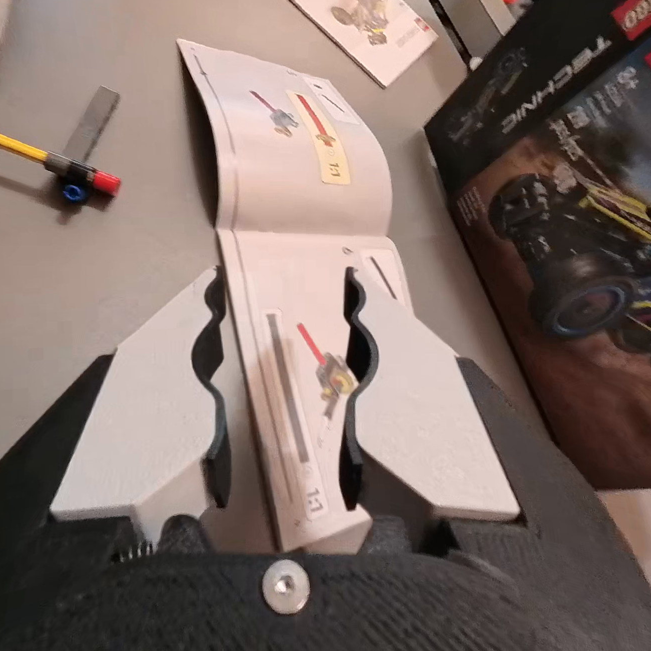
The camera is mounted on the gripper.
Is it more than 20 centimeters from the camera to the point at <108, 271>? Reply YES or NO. NO.
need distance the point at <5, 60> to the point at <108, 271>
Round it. Somewhere around 11 centimeters.
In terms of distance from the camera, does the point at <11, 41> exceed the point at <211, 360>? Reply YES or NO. YES.
